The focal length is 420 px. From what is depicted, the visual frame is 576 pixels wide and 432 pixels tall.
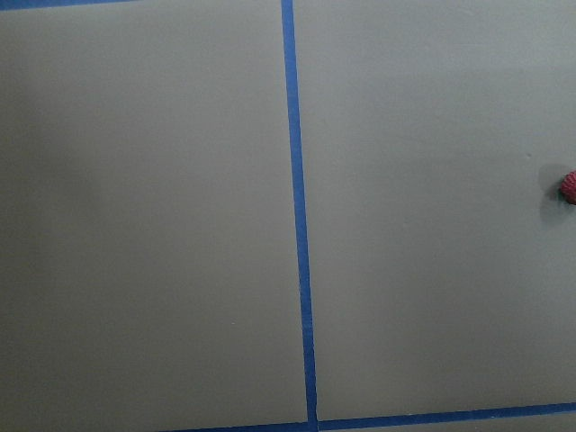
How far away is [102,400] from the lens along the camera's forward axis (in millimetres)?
378

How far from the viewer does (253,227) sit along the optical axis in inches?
14.49

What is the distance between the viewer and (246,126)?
36.1 cm

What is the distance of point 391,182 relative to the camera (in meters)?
0.37

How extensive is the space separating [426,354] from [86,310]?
306mm

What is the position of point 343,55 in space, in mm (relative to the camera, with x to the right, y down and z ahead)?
(47, -139, 358)

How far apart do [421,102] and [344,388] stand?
26.4cm

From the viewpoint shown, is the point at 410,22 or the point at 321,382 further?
the point at 321,382

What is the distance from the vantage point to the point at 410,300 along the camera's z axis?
14.76 inches

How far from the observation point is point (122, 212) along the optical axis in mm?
366

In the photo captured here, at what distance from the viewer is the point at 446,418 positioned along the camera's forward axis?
0.38m

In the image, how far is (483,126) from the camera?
1.194 feet

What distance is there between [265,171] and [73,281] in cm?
19.6

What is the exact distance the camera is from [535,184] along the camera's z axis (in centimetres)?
36.9

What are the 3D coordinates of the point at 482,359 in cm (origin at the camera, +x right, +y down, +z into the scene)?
(17.7, 12.8, 38.0)

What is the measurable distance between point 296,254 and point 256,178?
7.5 centimetres

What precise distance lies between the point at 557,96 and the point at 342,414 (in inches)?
13.40

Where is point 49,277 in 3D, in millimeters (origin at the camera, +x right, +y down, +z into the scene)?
(-210, 52, 369)

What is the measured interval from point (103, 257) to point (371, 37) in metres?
0.30
